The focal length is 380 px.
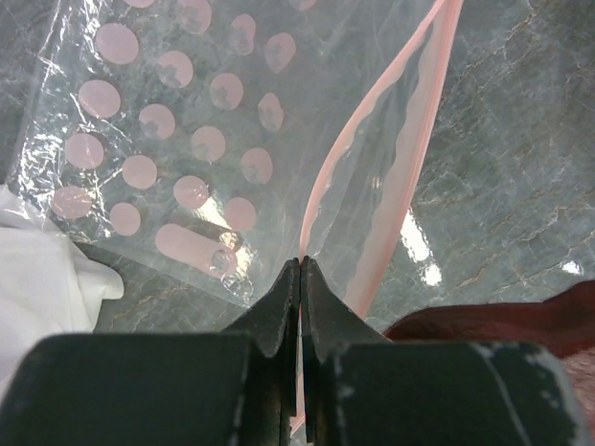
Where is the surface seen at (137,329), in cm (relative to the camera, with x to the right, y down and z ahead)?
(-13.9, 9.3, 32.7)

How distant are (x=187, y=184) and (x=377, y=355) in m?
0.28

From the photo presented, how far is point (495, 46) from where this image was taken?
0.926 feet

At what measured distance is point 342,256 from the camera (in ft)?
1.07

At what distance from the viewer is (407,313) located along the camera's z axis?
339 millimetres

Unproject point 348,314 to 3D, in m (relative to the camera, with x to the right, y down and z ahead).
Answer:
(0.013, 0.023, 0.093)

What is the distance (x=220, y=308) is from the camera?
12.86 inches

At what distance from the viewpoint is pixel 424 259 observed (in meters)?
0.33

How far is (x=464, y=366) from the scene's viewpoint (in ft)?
0.10

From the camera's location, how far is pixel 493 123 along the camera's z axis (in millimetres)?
298

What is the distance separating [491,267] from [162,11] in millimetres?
336

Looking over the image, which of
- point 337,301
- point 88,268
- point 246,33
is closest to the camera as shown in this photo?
point 337,301

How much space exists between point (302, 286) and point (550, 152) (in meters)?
0.29

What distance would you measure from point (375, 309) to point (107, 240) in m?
0.23

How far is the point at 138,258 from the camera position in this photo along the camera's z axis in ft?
1.02

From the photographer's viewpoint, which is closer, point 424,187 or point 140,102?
point 140,102

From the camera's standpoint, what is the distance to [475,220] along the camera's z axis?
1.049ft

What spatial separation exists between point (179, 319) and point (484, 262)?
27.3cm

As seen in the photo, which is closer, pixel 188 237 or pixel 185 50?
pixel 185 50

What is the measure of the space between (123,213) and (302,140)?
153 mm

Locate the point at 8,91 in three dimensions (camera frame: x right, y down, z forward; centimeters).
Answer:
(-20.8, -9.5, 27.1)

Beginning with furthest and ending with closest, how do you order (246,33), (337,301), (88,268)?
(88,268)
(246,33)
(337,301)
